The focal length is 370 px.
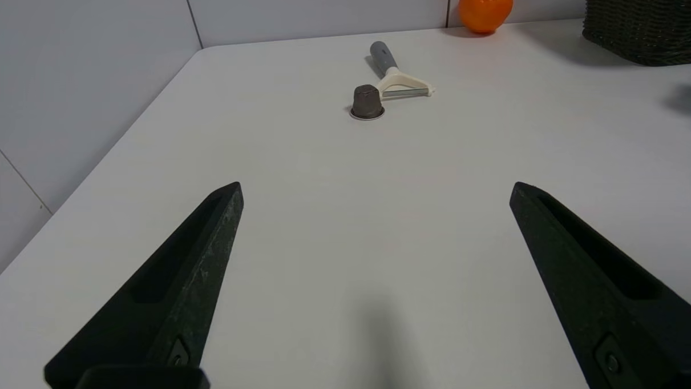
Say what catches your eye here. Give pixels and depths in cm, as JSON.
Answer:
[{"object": "peeler", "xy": [395, 79], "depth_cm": 42.9}]

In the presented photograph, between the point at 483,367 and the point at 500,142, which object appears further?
the point at 500,142

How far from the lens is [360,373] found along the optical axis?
0.205 m

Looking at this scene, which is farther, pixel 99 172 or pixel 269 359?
pixel 99 172

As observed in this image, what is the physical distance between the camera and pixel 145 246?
0.284m

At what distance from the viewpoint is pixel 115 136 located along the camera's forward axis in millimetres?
422

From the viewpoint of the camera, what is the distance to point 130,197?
32.8cm

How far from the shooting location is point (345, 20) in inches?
24.45

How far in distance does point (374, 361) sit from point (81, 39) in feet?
1.314

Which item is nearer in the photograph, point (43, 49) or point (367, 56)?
point (43, 49)

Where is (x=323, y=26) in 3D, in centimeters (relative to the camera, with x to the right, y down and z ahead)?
(-3.7, -28.8, 63.0)

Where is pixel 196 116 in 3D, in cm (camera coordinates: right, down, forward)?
(-17.8, -9.3, 43.9)

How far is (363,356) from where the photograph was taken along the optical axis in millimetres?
211

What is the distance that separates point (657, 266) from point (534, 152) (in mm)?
133

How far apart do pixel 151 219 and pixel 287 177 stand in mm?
119

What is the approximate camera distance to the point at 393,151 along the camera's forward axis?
351 mm

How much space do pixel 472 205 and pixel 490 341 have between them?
0.110m

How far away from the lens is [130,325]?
2.94 inches
